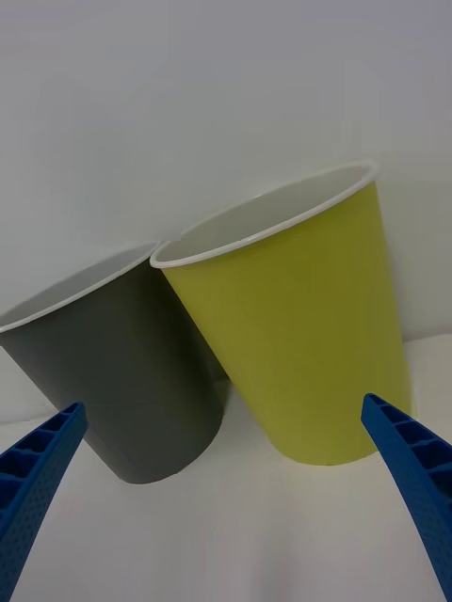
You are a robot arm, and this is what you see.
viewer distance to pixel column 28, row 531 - 0.098 m
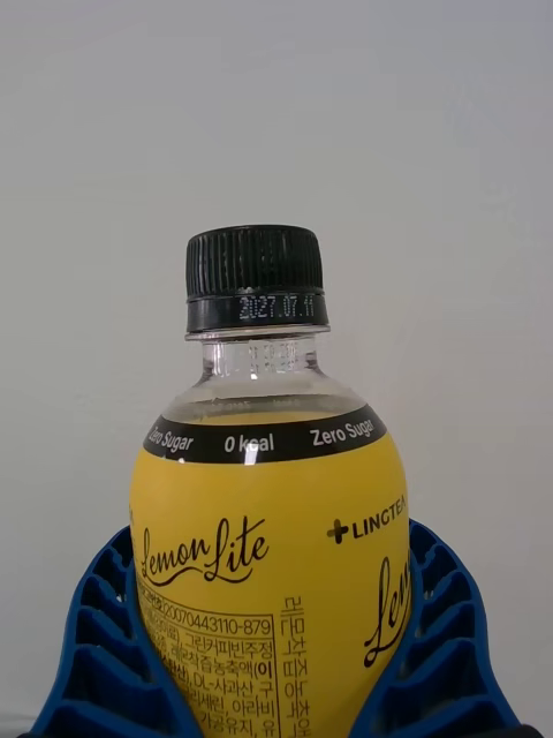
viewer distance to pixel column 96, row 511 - 0.247 m
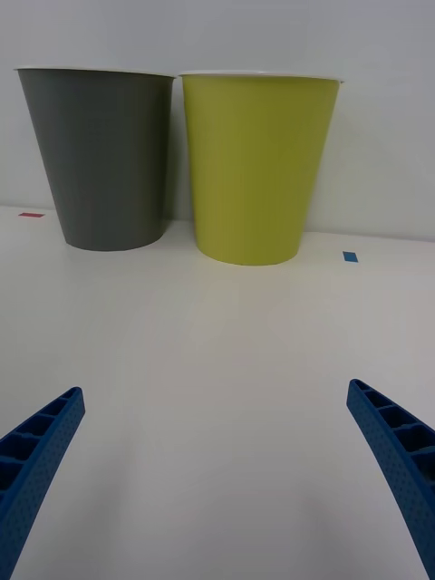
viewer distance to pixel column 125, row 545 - 0.182 m
